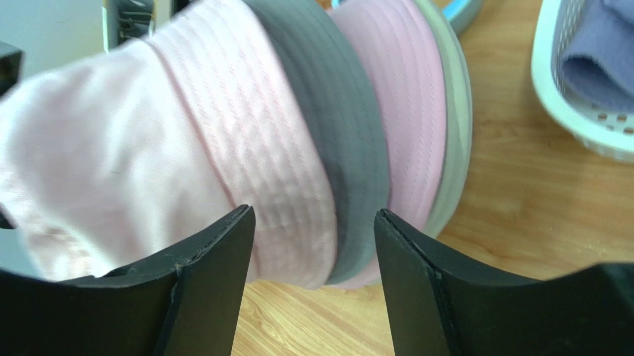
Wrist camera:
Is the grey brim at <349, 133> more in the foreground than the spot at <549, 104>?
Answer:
yes
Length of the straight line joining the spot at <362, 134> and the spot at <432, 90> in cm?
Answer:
I get 5.7 cm.
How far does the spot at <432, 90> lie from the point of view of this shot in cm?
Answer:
That's 19.4 cm.
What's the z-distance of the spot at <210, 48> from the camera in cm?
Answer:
It's roughly 15.2 cm from the lens.
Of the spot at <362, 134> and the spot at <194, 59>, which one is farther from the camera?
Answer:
The more distant is the spot at <362, 134>.
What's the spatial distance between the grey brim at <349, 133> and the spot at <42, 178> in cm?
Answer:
approx 14.7 cm
